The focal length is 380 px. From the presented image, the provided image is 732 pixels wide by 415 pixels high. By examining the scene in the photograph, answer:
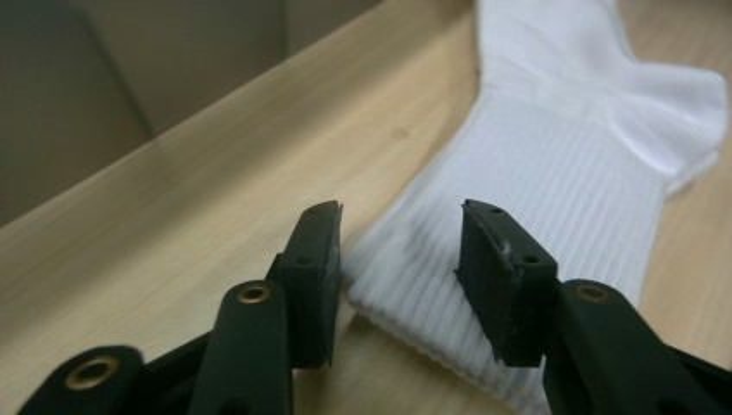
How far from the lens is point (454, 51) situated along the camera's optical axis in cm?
17.0

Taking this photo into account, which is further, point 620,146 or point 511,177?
point 620,146

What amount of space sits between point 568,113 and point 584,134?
0.037ft

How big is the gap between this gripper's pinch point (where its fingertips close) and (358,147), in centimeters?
4.0

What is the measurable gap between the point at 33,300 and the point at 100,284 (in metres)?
0.02

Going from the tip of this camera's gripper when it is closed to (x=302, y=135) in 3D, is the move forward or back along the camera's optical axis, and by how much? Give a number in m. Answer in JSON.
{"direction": "forward", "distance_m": 0.023}

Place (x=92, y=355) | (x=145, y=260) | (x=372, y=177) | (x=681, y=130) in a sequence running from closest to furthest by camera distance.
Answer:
(x=92, y=355) < (x=145, y=260) < (x=372, y=177) < (x=681, y=130)

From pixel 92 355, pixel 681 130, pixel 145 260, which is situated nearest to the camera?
pixel 92 355

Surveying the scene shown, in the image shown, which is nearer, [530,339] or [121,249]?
[530,339]

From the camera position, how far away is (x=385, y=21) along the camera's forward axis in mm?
172

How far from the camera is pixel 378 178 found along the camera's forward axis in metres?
0.13

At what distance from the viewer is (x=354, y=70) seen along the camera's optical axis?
15.5 cm

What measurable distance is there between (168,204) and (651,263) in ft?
0.54

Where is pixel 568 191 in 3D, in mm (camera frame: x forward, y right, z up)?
(122, 66, 5)

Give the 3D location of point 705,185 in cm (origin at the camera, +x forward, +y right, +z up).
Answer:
(15.2, 13.9, 0.9)

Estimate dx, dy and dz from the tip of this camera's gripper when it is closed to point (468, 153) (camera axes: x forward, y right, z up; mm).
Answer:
(16, 26, 26)

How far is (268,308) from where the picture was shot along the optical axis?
0.06 meters

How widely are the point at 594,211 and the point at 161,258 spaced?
0.439ft

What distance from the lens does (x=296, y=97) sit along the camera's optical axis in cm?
14.4

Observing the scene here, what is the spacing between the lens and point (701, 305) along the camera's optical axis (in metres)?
0.12

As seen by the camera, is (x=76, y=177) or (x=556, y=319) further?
(x=76, y=177)

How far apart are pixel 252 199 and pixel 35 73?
0.06 m

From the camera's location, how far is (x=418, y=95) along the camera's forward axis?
0.503ft

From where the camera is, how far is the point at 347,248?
105mm

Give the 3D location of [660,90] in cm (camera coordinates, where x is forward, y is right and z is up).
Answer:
(16.4, 13.0, 5.1)

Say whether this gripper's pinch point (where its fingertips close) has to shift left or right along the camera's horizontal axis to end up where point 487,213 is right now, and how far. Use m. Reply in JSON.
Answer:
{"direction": "right", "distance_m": 0.018}

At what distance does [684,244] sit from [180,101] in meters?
0.18
